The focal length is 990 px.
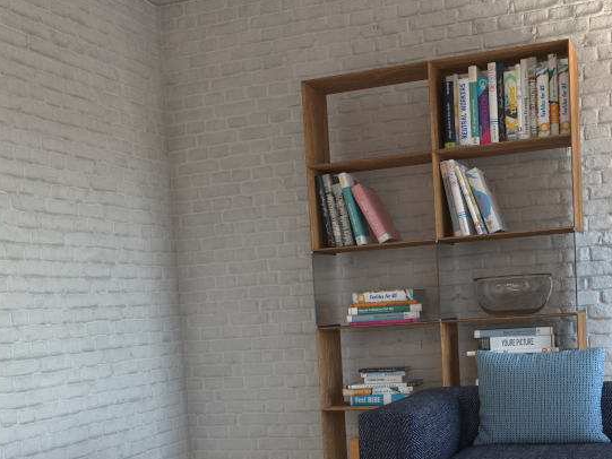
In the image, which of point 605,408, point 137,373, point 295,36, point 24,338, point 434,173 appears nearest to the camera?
point 605,408

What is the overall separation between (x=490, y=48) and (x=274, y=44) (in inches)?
47.4

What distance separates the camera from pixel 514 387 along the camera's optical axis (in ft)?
13.1

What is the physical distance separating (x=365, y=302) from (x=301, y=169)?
3.08ft

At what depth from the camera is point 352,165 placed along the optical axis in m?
5.20

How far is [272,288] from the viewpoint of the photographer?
5671mm

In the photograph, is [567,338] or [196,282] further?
[196,282]

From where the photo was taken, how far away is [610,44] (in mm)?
5089

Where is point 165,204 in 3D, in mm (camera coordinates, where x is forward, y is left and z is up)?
(5840, 813, 140)

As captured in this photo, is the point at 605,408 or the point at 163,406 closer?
the point at 605,408

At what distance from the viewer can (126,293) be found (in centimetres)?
532

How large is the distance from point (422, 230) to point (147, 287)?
1.55 metres

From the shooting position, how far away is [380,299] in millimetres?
5078

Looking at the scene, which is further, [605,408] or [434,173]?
[434,173]

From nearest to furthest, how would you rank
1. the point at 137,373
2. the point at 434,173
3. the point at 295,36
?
the point at 434,173 → the point at 137,373 → the point at 295,36

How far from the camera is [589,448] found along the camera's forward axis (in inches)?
147

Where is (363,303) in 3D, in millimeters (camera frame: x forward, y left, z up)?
(5102, -298, -380)

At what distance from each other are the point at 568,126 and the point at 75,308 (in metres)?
2.52

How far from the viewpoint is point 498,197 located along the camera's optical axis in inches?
206

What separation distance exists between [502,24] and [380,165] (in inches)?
36.5

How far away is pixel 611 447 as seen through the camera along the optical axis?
12.3 feet

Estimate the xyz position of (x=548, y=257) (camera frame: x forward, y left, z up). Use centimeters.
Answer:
(512, -124, -15)

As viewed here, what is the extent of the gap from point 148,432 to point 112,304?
29.9 inches
